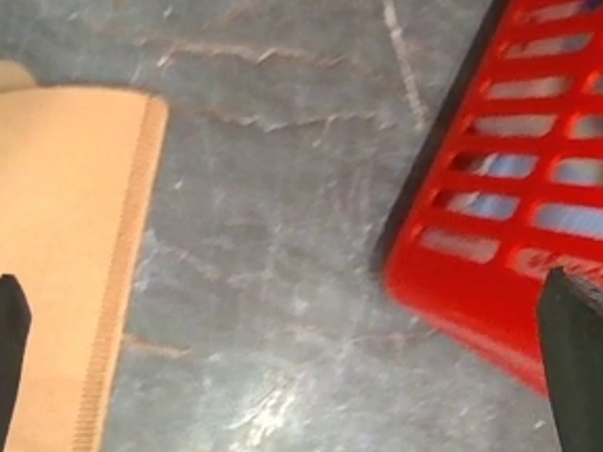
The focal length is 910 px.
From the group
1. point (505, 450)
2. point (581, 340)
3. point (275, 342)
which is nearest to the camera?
point (581, 340)

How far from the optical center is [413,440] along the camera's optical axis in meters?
0.338

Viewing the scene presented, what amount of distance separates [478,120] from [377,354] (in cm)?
9.0

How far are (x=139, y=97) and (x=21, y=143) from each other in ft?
0.121

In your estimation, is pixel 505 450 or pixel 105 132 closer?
pixel 105 132

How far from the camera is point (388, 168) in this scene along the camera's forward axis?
1.040 ft

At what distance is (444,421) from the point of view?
1.132ft

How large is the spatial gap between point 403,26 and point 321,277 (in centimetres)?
9.2

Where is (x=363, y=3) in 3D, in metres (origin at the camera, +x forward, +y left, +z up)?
(0.303, -0.021, 0.076)

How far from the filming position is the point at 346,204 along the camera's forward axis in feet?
1.013

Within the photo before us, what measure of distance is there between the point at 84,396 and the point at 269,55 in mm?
118

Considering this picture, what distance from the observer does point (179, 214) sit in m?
0.275

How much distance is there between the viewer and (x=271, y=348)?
0.298 meters

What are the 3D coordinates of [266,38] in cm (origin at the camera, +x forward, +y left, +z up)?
(28.5, 1.1, 6.0)

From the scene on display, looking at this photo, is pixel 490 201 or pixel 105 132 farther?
pixel 490 201

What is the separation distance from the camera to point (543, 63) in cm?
28.8

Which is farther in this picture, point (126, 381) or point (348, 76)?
point (348, 76)

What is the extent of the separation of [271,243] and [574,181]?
0.097m

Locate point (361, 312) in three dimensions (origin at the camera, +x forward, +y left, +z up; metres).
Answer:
(0.317, -0.021, -0.030)

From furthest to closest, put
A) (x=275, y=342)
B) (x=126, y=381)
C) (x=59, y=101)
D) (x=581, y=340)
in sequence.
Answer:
(x=275, y=342)
(x=126, y=381)
(x=59, y=101)
(x=581, y=340)

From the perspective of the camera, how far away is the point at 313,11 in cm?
29.3

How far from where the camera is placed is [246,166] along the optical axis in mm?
285

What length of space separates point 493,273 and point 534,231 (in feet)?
0.056
